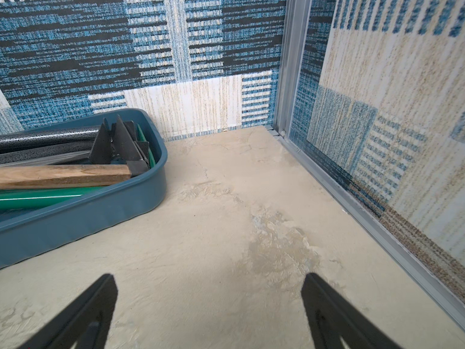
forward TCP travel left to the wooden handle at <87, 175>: 6.8in
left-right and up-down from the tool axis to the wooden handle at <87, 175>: Left by 6.3in; down by 1.4in
